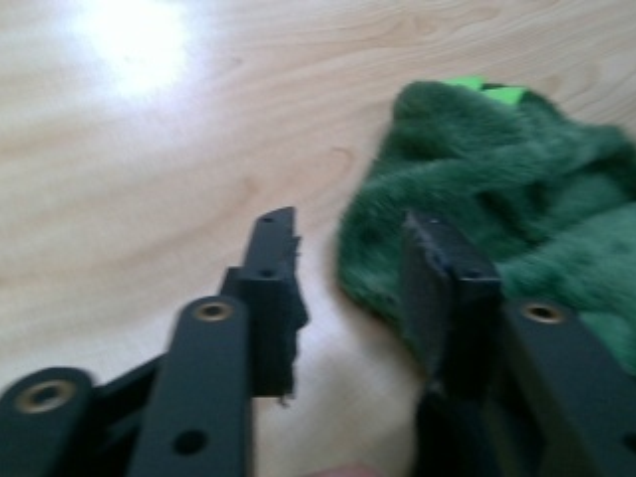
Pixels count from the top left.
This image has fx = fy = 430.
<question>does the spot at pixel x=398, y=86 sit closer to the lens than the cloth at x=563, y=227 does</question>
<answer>no</answer>
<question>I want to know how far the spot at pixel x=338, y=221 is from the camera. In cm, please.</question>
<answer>15.6 cm</answer>
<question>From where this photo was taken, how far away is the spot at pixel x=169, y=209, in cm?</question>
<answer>14.4 cm</answer>
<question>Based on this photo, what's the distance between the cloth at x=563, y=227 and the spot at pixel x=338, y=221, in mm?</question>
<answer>75 mm</answer>
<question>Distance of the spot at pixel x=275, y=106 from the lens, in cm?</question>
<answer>17.9 cm</answer>
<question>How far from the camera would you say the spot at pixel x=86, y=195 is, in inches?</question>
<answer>5.5 in</answer>
